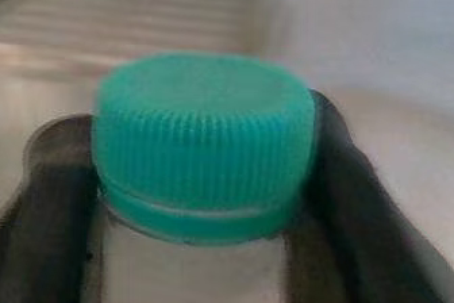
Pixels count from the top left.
[request] I need the width of the teal cap located at 204,138. Report lengths in centimetres. Tell me briefly.
[reply] Something like 2.9 centimeters.
[request] need distance the bottle located at 199,190 to the teal cap located at 204,138
Report lengths in centimetres. Tell me briefly.
[reply] About 0.7 centimeters, straight-line.
